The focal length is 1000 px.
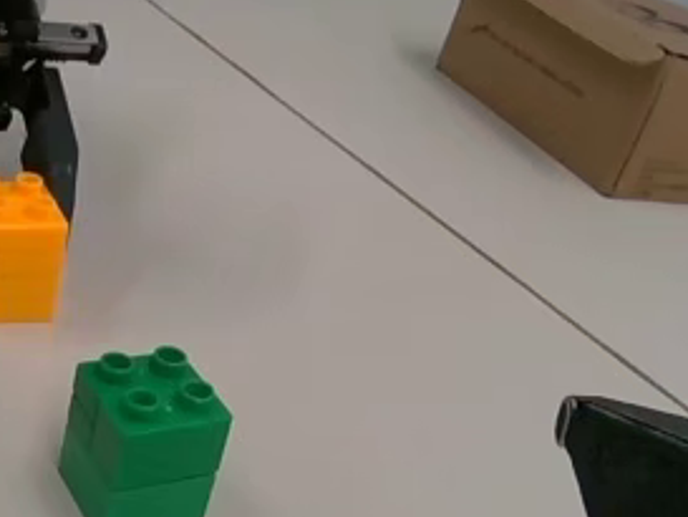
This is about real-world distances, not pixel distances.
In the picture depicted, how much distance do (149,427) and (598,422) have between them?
148mm

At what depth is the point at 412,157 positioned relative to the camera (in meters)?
0.548

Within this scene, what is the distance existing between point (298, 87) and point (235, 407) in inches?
13.11

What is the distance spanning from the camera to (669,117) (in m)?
0.579

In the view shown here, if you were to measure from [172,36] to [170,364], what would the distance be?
0.420 metres

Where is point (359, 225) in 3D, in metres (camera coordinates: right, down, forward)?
(0.006, -0.014, 0.453)

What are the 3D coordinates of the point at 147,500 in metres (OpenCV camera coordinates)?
(-0.048, 0.060, 0.239)

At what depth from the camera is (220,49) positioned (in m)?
0.632

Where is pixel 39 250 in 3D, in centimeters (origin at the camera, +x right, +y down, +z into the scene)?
(-9.3, -0.3, 29.9)

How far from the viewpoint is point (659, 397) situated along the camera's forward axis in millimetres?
391

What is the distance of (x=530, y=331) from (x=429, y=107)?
0.845 ft

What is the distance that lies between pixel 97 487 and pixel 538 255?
11.38 inches

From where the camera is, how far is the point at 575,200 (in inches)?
22.19

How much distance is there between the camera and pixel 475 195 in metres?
0.524

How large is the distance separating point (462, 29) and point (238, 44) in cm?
15.1

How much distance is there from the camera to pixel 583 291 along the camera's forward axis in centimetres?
45.9

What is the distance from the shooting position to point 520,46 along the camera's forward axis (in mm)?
646

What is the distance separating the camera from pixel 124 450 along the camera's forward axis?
226mm
